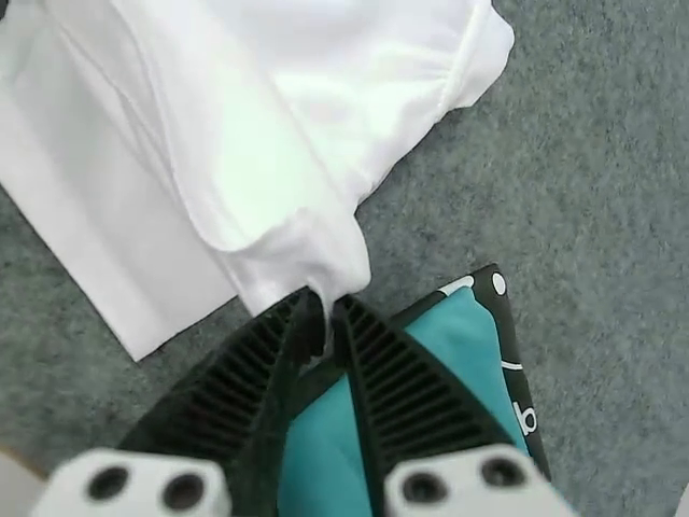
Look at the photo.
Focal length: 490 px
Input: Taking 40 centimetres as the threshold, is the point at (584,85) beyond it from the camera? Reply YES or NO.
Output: NO.
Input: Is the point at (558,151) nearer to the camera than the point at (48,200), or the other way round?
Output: The point at (48,200).
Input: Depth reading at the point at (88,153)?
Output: 16.4 centimetres.
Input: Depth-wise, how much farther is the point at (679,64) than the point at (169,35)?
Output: 22.7 centimetres.
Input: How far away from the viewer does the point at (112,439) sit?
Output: 17.1 centimetres.
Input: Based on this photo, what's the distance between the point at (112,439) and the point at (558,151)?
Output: 27.9 centimetres.
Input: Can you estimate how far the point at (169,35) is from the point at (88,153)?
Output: 4.8 centimetres.
